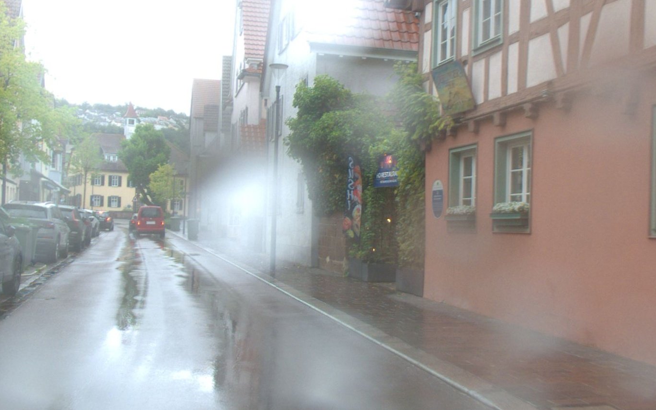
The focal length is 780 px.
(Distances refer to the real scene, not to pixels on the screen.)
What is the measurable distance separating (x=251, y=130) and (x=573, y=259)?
26.5 meters

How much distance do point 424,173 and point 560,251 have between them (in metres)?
4.74

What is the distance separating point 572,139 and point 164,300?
7.21m

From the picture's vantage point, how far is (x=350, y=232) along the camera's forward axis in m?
17.8

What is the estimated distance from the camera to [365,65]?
21742 mm

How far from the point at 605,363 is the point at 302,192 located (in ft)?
50.0

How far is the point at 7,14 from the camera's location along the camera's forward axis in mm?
18542

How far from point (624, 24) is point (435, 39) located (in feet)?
16.9

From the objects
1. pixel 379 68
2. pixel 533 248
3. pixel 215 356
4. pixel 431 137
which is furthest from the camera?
pixel 379 68

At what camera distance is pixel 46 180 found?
196 feet

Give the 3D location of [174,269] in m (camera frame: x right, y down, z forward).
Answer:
(-4.08, 1.63, 20.65)

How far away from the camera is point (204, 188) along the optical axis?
226 feet

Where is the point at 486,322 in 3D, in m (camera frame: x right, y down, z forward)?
(2.18, 1.53, 10.71)

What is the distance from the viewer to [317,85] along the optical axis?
19.1 meters

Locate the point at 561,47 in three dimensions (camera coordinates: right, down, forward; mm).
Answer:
(2880, -1850, 9618)

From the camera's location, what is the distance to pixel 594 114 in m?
9.11

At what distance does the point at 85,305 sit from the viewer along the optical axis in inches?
476

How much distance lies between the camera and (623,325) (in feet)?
27.9

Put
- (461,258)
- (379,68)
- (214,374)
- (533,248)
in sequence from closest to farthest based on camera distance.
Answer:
1. (214,374)
2. (533,248)
3. (461,258)
4. (379,68)

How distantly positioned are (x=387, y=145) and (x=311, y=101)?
11.4 feet

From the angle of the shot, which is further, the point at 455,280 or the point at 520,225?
the point at 455,280

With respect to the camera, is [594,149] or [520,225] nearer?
[594,149]
